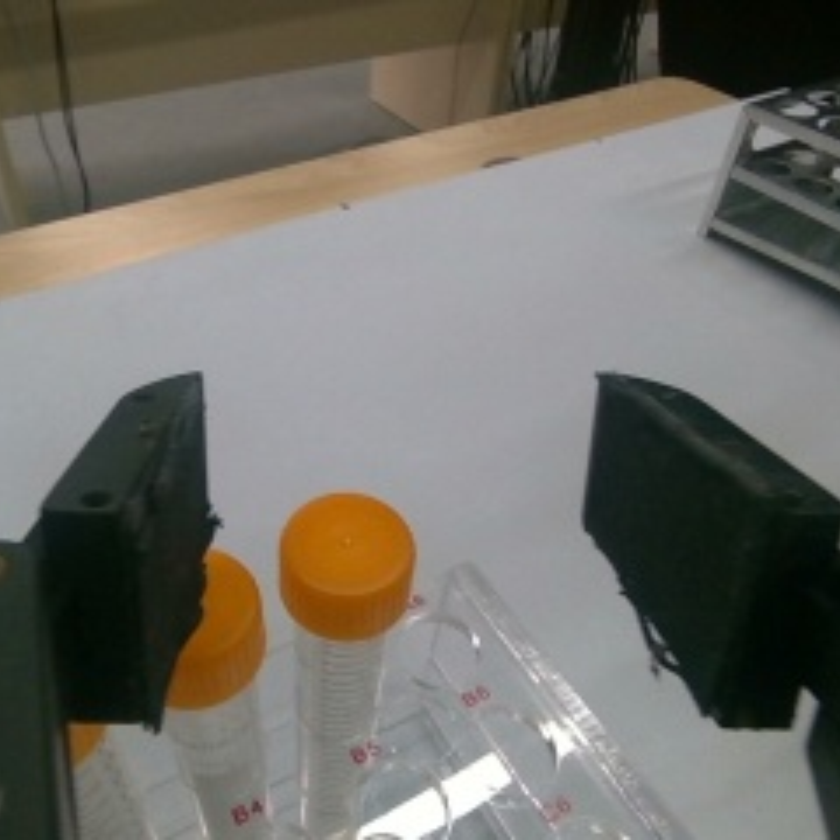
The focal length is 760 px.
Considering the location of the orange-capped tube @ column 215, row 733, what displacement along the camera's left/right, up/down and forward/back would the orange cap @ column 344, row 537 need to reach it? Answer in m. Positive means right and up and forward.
[-0.020, -0.031, 0.002]
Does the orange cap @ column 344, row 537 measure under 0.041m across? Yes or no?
yes
